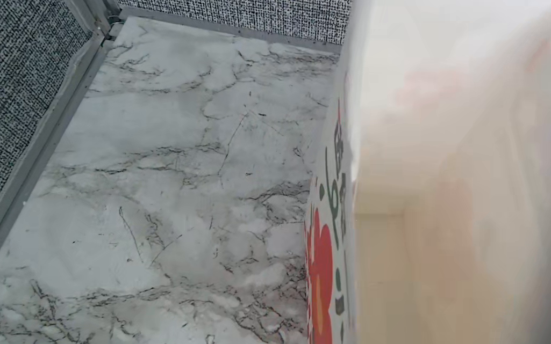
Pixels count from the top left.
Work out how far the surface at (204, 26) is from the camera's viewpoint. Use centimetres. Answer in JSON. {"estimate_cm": 51.3}
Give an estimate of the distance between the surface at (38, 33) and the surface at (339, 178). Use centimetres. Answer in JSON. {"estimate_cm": 50.3}
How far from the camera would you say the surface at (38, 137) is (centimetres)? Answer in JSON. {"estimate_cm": 50.0}
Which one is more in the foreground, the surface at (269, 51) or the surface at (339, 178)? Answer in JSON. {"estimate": "surface at (339, 178)"}
